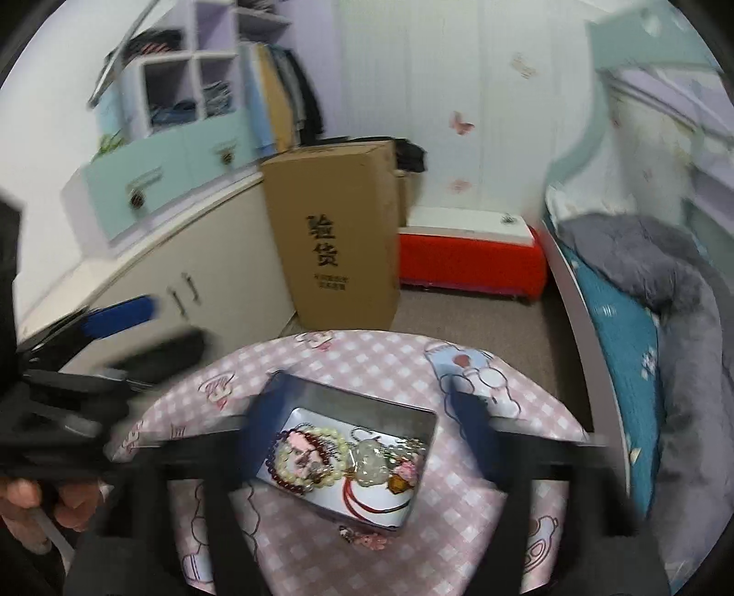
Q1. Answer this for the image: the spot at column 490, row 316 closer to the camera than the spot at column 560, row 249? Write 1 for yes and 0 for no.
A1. 0

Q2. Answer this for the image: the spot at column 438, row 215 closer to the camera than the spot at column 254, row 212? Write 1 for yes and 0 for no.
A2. 0

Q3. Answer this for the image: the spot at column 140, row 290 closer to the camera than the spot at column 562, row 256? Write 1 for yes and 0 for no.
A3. 1

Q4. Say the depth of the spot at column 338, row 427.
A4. Approximately 25.5 cm

